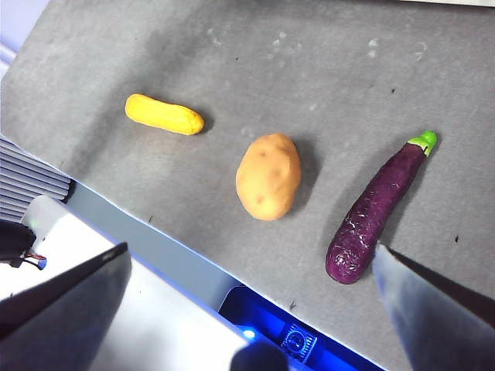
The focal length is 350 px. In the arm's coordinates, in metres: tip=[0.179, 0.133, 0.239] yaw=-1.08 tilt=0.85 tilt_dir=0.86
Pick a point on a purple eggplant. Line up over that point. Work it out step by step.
Purple eggplant: at (351, 249)
Spot straight below the gripper: (343, 302)
Gap right in the image: about 0.016 m
Gap up in the image: about 0.041 m
Image right, in the arm's axes = (cos(yaw), sin(yaw)) = (cos(-1.08), sin(-1.08)) = (0.471, -0.882)
Image up, in the arm's axes = (-sin(yaw), cos(yaw)) = (0.882, 0.471)
Move = gap right * image right + gap up * image up = 0.016 * (0.471, -0.882) + 0.041 * (0.882, 0.471) = (0.044, 0.005) m
Goal = tip + move = (0.179, 0.133) + (0.044, 0.005) = (0.223, 0.138) m
Distance to move = sqrt(0.044^2 + 0.005^2) = 0.044 m
Lined up before moving (within 0.02 m)? 0.044 >= 0.02, so no
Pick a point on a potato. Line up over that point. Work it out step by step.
Potato: at (268, 171)
Spot straight below the gripper: (343, 302)
Gap right in the image: about -0.052 m
Gap up in the image: about 0.119 m
Image right, in the arm's axes = (cos(yaw), sin(yaw)) = (cos(-1.08), sin(-1.08)) = (0.471, -0.882)
Image up, in the arm's axes = (-sin(yaw), cos(yaw)) = (0.882, 0.471)
Move = gap right * image right + gap up * image up = -0.052 * (0.471, -0.882) + 0.119 * (0.882, 0.471) = (0.080, 0.102) m
Goal = tip + move = (0.179, 0.133) + (0.080, 0.102) = (0.259, 0.235) m
Distance to move = sqrt(0.080^2 + 0.102^2) = 0.130 m
Lined up before moving (within 0.02 m)? 0.130 >= 0.02, so no
